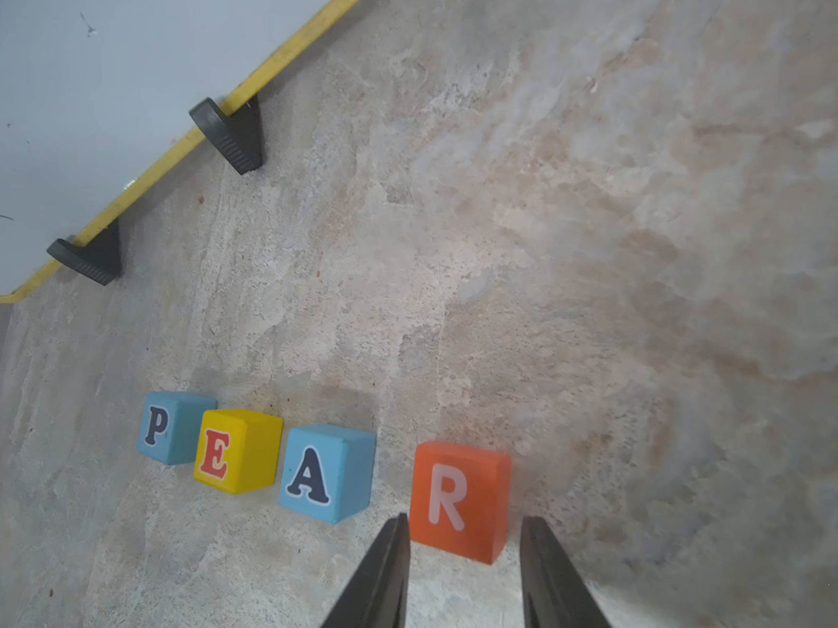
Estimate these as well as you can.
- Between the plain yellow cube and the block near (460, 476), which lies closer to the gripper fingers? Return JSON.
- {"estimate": "block"}
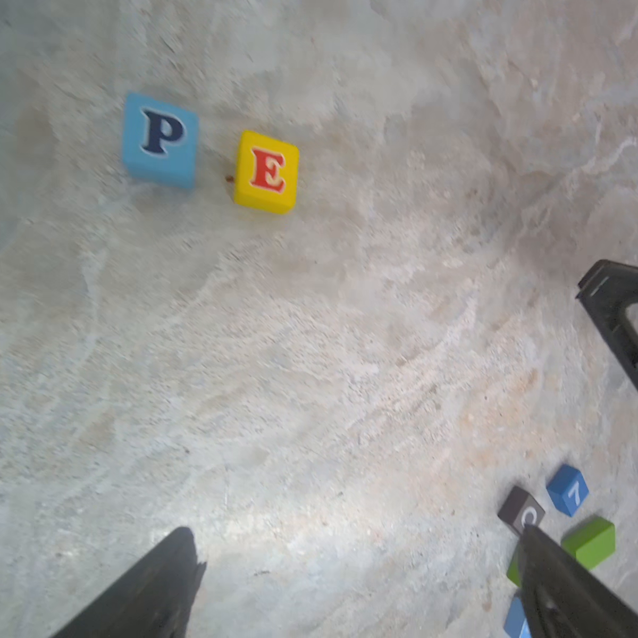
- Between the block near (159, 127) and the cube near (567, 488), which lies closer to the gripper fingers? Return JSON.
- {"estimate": "block"}
